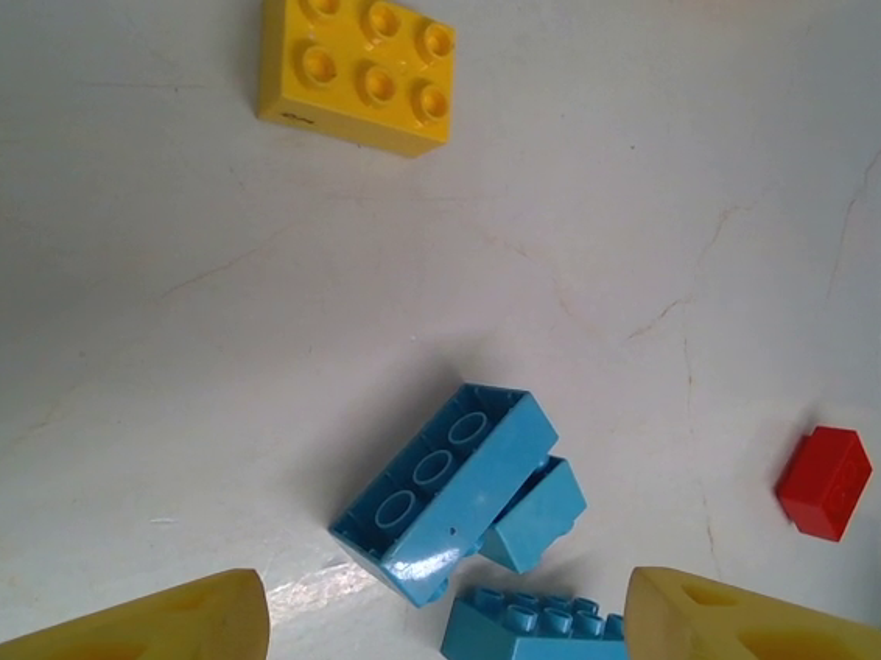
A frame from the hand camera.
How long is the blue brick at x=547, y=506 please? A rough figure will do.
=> I make the blue brick at x=547, y=506 about 3 centimetres.
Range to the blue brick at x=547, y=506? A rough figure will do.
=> Estimated at 18 centimetres.
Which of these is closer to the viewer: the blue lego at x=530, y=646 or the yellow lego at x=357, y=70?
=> The yellow lego is nearer the lens.
